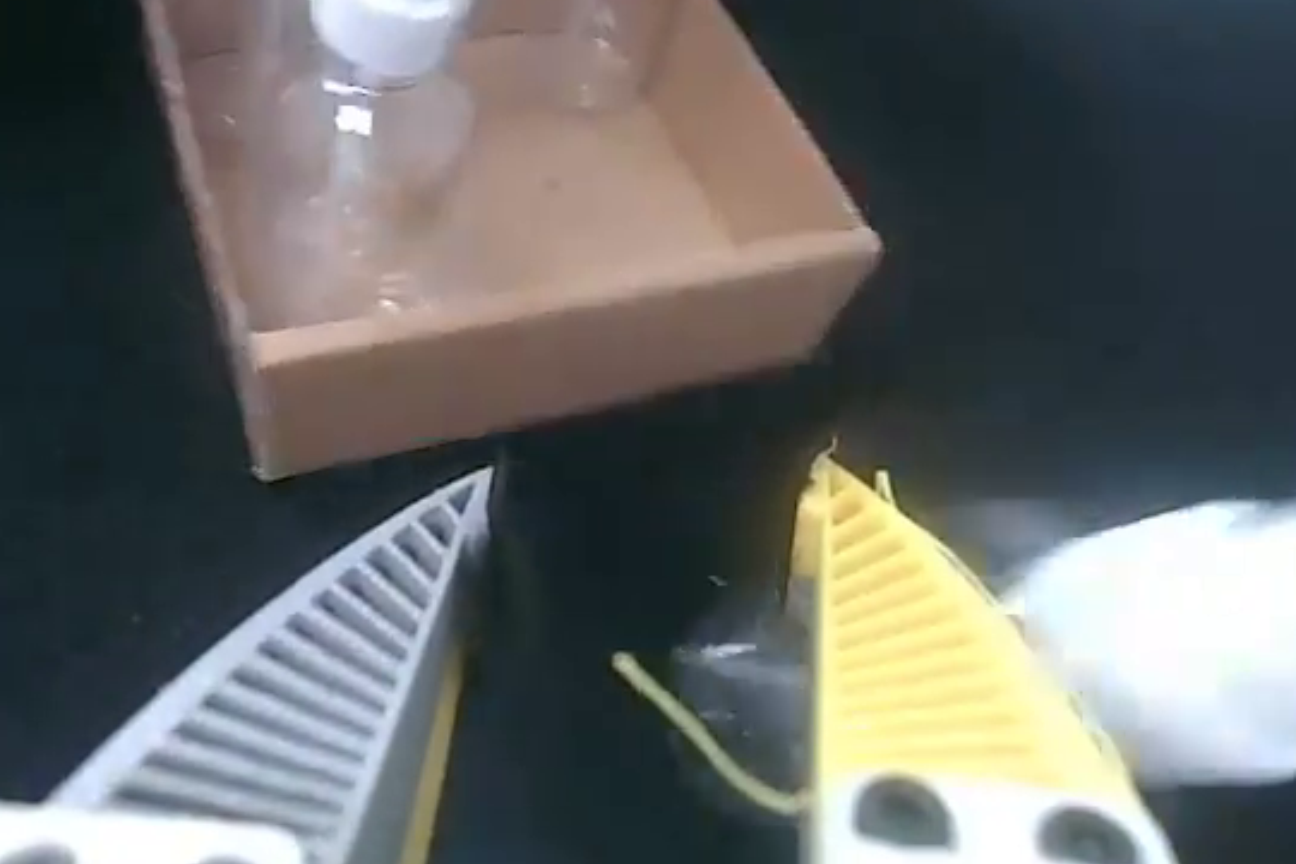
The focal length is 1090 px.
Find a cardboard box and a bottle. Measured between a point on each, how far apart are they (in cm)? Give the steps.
Cardboard box: pixel (675, 241), depth ≈ 32.9 cm
Bottle: pixel (378, 114), depth ≈ 20.7 cm
Gap in the image plane ≈ 6.6 cm
Depth gap = 32.9 - 20.7 = 12.2 cm
Straight-line distance = sqrt(gap in the image plane^2 + depth gap^2) = sqrt(6.6^2 + 12.2^2) = 13.9 cm
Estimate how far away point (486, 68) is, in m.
0.36
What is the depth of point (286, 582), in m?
0.24
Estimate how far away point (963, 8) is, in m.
0.46
